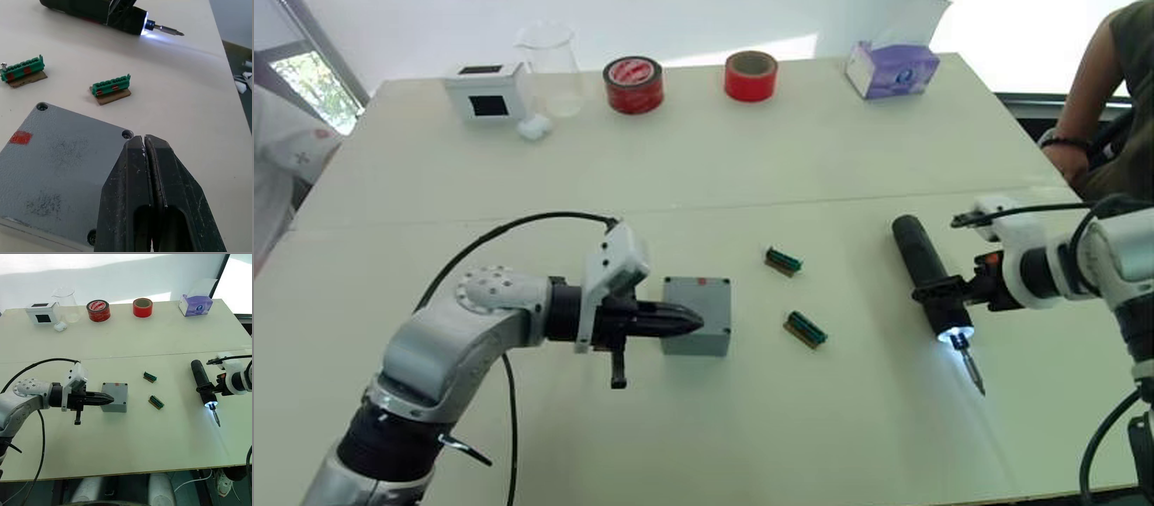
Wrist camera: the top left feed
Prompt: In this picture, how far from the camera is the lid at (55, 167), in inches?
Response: 4.3in

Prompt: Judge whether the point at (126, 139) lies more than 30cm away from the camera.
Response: No

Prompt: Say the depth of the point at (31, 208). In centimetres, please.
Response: 9.5cm

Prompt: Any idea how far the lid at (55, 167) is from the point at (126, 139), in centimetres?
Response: 4.6cm

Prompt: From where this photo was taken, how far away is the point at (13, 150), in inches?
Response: 4.4in

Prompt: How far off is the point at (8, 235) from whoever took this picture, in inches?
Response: 5.0in

